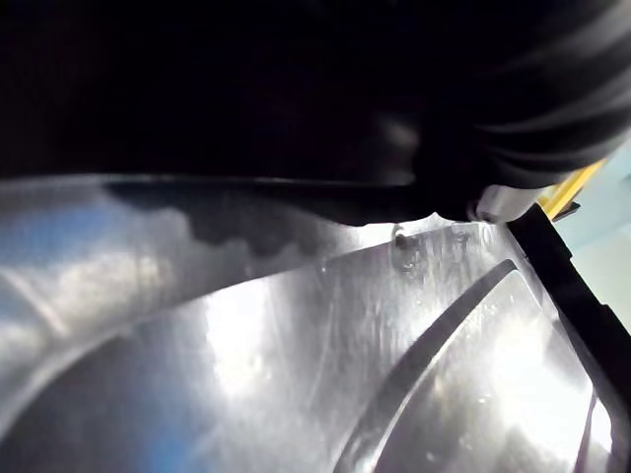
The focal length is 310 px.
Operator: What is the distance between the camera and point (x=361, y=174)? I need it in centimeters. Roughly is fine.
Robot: The camera is separated from point (x=361, y=174) by 10 centimeters.
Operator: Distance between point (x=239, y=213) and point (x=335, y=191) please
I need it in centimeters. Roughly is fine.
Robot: The distance of point (x=239, y=213) from point (x=335, y=191) is about 4 centimeters.
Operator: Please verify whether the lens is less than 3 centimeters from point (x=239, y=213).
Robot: Nope
